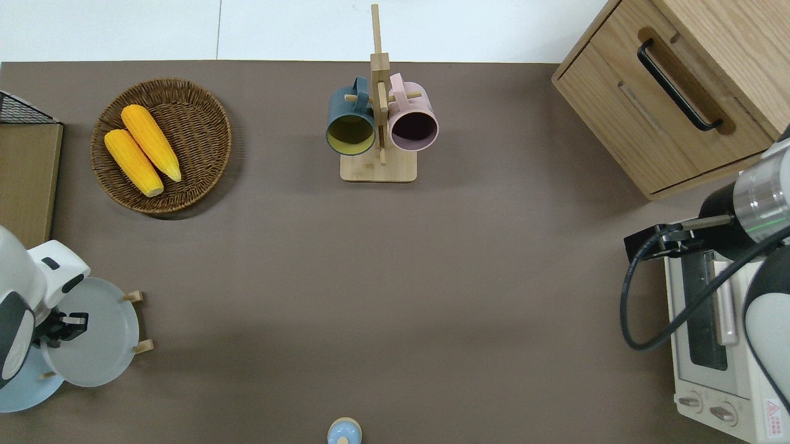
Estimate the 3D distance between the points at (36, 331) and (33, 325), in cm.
11.4
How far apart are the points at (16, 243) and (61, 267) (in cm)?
11.9
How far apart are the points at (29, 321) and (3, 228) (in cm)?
10.2
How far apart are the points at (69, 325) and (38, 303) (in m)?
0.136
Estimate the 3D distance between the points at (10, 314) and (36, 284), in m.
0.086
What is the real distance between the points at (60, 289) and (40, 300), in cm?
3.1
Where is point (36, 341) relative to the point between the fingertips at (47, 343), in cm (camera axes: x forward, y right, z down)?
-2.7, 0.5, -1.0
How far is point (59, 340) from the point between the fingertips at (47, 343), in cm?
3.3
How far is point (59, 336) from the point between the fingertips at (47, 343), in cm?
5.9
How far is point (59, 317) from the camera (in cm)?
60.5
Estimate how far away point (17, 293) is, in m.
0.444
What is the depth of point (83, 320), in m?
0.633
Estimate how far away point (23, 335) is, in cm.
44.3
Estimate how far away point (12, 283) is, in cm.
44.1
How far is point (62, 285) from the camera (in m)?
0.542
